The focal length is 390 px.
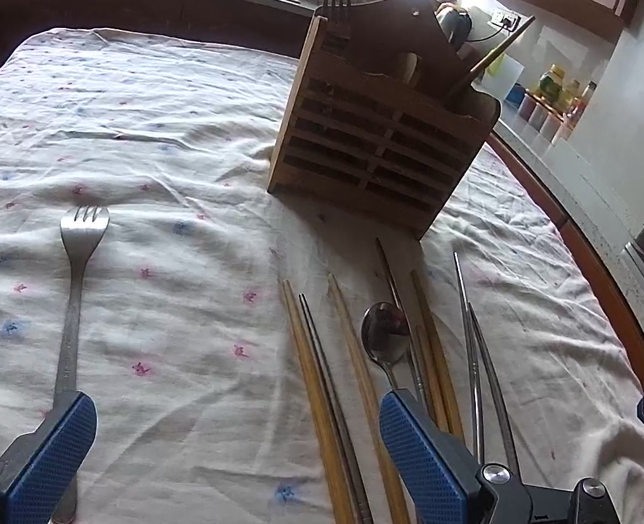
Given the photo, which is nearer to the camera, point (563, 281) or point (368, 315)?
point (368, 315)

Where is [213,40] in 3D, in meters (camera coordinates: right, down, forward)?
(-0.313, -0.728, 1.100)

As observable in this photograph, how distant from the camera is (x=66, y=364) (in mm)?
142

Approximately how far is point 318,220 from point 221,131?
0.419 ft

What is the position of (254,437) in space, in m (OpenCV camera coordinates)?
(-0.028, 0.077, 0.159)

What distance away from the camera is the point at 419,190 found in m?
0.307

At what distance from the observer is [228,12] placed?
1.038 meters

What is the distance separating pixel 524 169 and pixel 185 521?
0.790m

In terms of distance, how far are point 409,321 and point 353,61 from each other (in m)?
0.196

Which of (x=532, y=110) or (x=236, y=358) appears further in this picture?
(x=532, y=110)

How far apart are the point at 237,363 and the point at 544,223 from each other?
0.542 m

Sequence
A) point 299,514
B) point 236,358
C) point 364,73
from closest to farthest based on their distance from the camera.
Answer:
1. point 299,514
2. point 236,358
3. point 364,73

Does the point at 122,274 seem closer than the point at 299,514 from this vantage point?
No

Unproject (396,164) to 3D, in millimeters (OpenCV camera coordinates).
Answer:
(58, -73, 290)

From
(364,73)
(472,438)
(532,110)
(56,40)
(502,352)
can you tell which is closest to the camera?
(472,438)

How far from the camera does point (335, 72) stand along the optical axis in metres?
0.239

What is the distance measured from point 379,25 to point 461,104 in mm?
92

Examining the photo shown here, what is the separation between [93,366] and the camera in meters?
0.148

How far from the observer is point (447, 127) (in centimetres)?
26.9

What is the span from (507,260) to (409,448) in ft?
1.134

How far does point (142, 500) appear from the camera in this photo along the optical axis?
0.391ft

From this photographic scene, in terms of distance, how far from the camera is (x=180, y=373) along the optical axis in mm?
166

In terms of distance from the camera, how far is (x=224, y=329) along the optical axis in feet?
0.632
